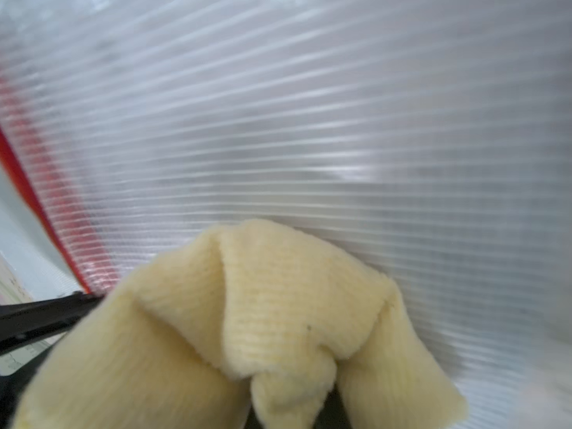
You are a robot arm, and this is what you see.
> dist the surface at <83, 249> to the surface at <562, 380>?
199 millimetres
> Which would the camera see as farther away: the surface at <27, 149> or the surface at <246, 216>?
the surface at <27, 149>
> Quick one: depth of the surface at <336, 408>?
66 millimetres
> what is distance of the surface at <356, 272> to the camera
67 millimetres
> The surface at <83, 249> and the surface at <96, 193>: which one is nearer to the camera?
the surface at <96, 193>
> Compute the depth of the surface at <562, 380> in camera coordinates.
67 millimetres
